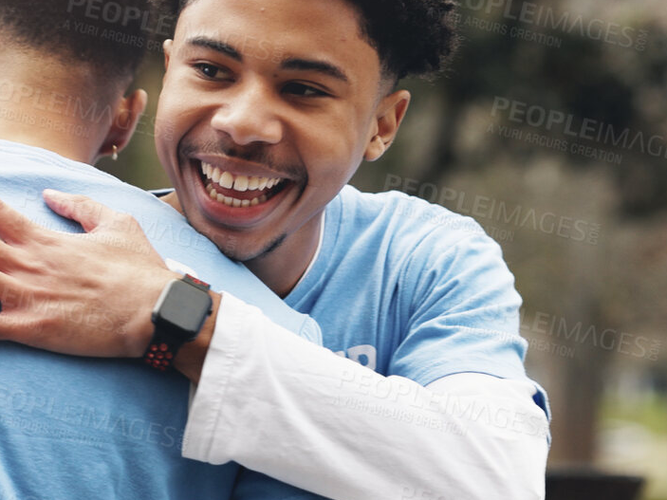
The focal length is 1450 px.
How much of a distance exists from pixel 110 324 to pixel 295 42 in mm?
592

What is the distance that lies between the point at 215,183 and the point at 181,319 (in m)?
0.44

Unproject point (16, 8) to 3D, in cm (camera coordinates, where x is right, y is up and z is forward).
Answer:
(-48, 37, 214)

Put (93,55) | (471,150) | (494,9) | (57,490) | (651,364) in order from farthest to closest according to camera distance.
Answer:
1. (651,364)
2. (471,150)
3. (494,9)
4. (93,55)
5. (57,490)

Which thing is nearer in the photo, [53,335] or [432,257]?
[53,335]

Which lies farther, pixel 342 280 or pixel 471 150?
pixel 471 150

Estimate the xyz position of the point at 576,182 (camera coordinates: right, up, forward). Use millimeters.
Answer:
(3801, 1069, 23779)

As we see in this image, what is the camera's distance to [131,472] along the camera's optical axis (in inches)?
68.3

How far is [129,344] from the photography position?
1791mm

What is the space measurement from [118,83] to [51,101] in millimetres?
144

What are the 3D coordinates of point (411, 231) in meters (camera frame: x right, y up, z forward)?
(0.12, 0.03, 2.38)

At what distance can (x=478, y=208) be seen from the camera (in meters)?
13.4

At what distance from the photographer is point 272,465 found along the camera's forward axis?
179cm

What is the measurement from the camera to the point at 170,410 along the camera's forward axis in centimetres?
182

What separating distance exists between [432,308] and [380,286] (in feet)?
0.37

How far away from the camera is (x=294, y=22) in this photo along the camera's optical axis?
2.16 metres

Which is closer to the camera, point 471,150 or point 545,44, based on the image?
point 545,44

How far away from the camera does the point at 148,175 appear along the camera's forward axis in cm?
1184

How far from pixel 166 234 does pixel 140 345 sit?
0.84 ft

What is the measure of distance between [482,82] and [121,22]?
384 inches

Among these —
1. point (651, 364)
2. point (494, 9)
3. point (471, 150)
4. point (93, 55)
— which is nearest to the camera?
point (93, 55)

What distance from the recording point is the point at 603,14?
1717 centimetres

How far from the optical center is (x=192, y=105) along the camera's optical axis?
2.20 metres
